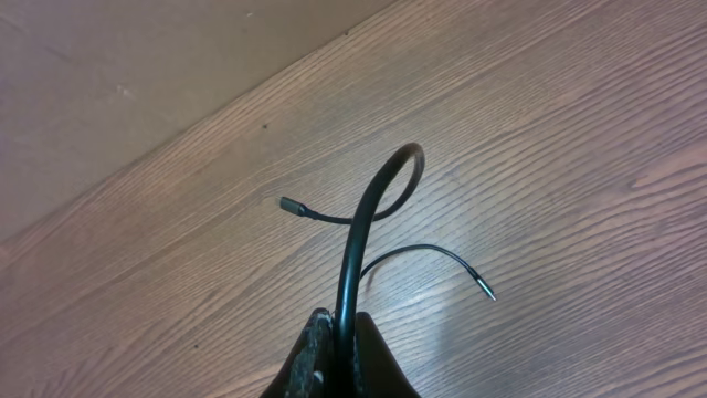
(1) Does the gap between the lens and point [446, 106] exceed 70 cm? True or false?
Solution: false
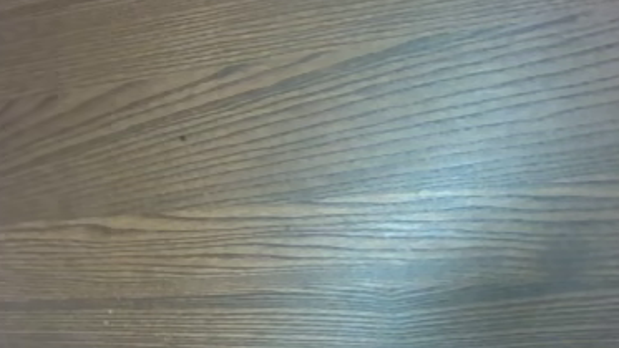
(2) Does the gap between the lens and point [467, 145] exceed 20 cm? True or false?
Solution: true
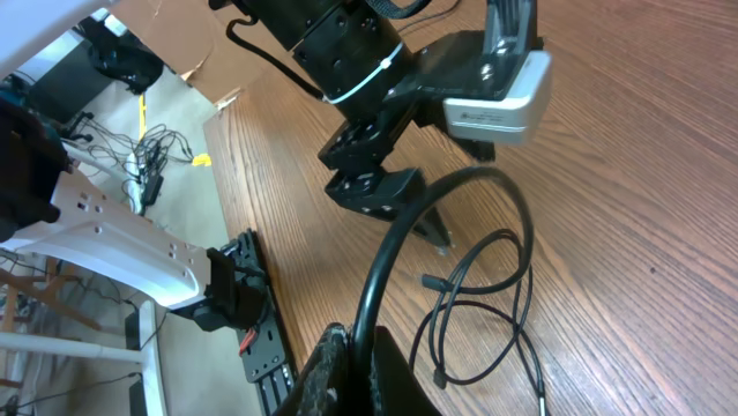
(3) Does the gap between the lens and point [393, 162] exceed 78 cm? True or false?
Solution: false
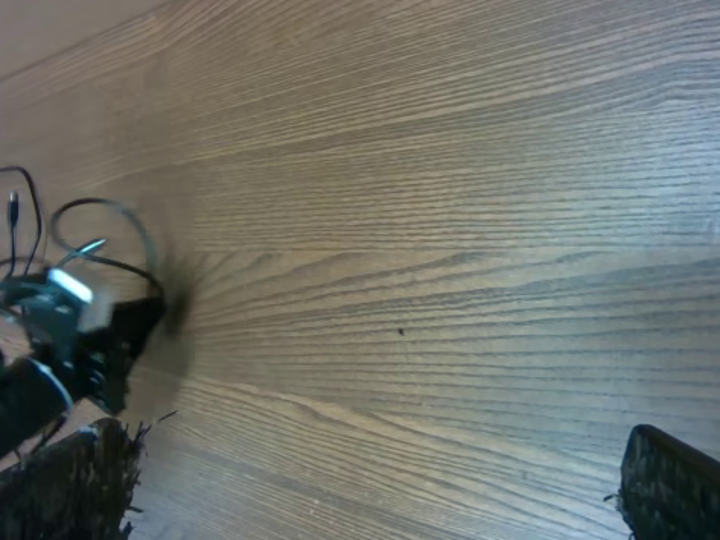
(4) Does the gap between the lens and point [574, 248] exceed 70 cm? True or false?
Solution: false
